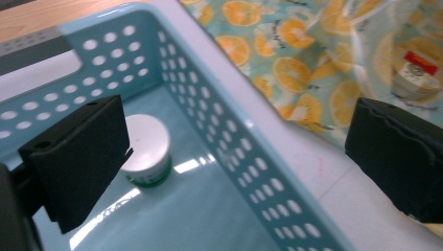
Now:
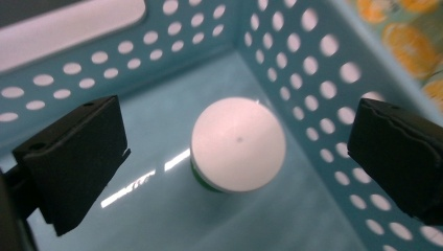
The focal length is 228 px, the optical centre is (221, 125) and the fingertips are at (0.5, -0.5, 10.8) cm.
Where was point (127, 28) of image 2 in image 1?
[68, 76]
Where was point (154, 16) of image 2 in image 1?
[87, 67]
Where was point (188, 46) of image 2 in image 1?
[122, 85]
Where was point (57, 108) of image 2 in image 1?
[21, 136]
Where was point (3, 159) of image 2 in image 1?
out of view
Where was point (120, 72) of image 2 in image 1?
[69, 107]
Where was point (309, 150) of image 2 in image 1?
[212, 149]
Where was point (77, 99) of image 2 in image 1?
[37, 128]
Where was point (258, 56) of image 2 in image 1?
[172, 88]
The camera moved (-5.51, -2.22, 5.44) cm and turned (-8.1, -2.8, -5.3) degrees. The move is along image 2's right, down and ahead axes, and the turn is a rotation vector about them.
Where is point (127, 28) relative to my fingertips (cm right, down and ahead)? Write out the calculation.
Match in image 1: (68, 76)
Lens distortion: small
With the camera's turn undone = (68, 76) rotated by (8.1, 2.8, 5.3) degrees = (84, 29)
Shift in x = 84 − 127 = -43 px
Pixels from centre = 84 − 221 = -137 px
Depth = (focal length × move right − pixels from centre × move ahead) ÷ shift = (228 × (-5.51) − (-137) × 5.44) ÷ (-43) = (-1256.28 − (-745.28)) ÷ (-43) = -511 ÷ (-43) = 11.9 cm
Right of the camera = (x − centre x) × depth ÷ focal length = (127 − 221) × 11.9 ÷ 228 = -4.9 cm
Down from the camera = (y − centre y) × depth ÷ focal length = (28 − 125) × 11.9 ÷ 228 = -5.1 cm
Offset = (right, down, depth) − fingertips = (-4.9, -5.1, 11.9) − (0.5, -0.5, 10.8) = (-5.4, -4.6, 1.1) cm
Between the fingers? no
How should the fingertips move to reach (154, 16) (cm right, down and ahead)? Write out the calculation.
Match in image 1: (87, 67)
Lens distortion: small
With the camera's turn undone = (87, 67) rotated by (8.1, 2.8, 5.3) degrees = (103, 21)
Shift in x = 103 − 154 = -51 px
Pixels from centre = 103 − 221 = -118 px
Depth = (focal length × move right − pixels from centre × move ahead) ÷ shift = (228 × (-5.51) − (-118) × 5.44) ÷ (-51) = (-1256.28 − (-641.92)) ÷ (-51) = -614.36 ÷ (-51) = 12.0 cm
Right of the camera = (x − centre x) × depth ÷ focal length = (154 − 221) × 12.0 ÷ 228 = -3.5 cm
Down from the camera = (y − centre y) × depth ÷ focal length = (16 − 125) × 12.0 ÷ 228 = -5.7 cm
Offset = (right, down, depth) − fingertips = (-3.5, -5.7, 12.0) − (0.5, -0.5, 10.8) = (-4.0, -5.2, 1.2) cm
Between the fingers? no
